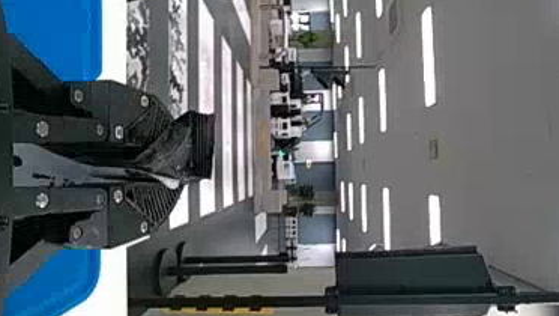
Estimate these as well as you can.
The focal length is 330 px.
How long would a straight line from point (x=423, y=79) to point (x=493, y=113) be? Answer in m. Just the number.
1.670
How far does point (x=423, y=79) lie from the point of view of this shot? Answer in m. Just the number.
4.277
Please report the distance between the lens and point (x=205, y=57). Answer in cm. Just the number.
360.6
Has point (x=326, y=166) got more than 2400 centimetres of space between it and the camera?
Nope.
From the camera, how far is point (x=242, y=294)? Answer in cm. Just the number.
221.6
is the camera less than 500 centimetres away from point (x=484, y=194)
Yep.
